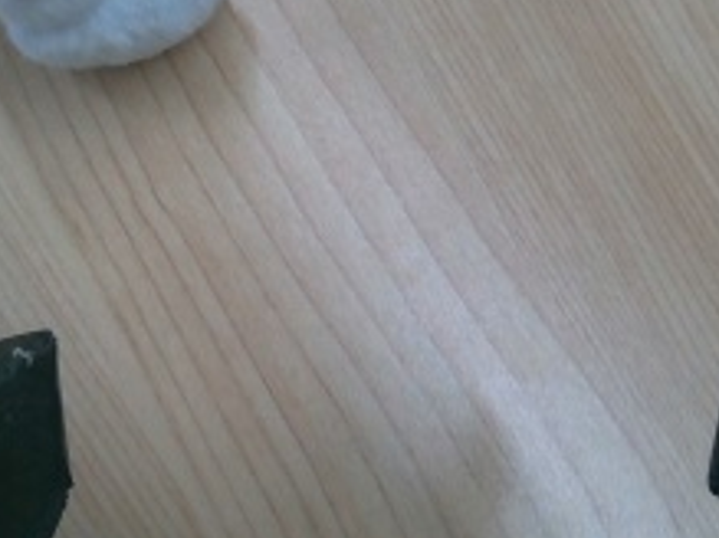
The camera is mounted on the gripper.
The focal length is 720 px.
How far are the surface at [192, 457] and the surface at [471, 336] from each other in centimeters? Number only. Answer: 6.4
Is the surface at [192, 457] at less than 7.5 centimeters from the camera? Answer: No.
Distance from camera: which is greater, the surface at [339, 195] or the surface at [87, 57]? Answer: surface at [339, 195]
